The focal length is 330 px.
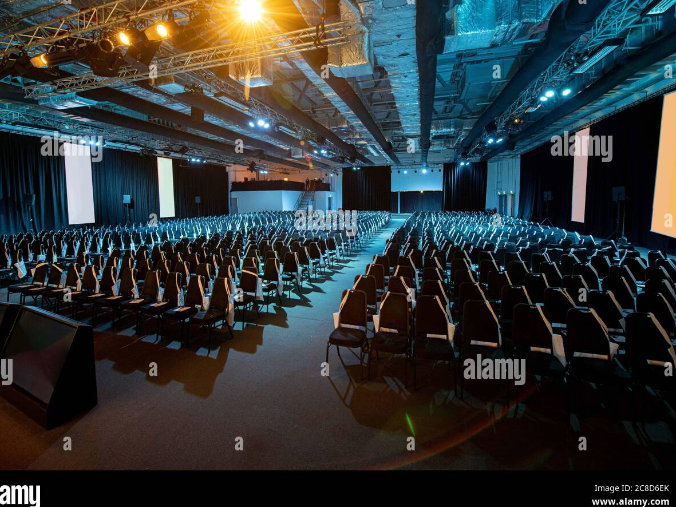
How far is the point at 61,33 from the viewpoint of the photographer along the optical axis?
5.71m

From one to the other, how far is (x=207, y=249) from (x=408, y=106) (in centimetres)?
721

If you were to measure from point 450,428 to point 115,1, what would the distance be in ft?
22.9

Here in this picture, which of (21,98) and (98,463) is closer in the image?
(98,463)

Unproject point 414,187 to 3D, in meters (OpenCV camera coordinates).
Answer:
(7.02, -6.13, 30.63)

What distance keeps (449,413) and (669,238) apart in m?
11.6

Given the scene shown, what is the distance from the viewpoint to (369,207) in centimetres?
3188

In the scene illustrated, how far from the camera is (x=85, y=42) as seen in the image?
5.77 metres

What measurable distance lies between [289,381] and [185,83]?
25.9 feet

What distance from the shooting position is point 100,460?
2.43m

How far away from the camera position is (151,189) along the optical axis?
22.2 metres

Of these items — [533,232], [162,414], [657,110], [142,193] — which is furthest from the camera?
[142,193]

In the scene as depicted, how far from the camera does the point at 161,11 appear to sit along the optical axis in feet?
16.0

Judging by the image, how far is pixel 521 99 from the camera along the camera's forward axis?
1024 cm

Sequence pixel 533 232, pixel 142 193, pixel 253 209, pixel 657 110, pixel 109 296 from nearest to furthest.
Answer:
1. pixel 109 296
2. pixel 657 110
3. pixel 533 232
4. pixel 142 193
5. pixel 253 209

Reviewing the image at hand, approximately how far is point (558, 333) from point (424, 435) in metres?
2.33

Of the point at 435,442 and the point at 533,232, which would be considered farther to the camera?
the point at 533,232

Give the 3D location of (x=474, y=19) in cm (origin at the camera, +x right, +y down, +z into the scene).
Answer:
(201, -346, 489)

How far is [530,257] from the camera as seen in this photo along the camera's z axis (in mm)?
8064

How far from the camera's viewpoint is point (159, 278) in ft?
17.7

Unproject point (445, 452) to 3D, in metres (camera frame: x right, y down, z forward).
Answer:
(0.83, 1.54, 2.61)

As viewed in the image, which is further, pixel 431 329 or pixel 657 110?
pixel 657 110

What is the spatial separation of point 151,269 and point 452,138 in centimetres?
1788
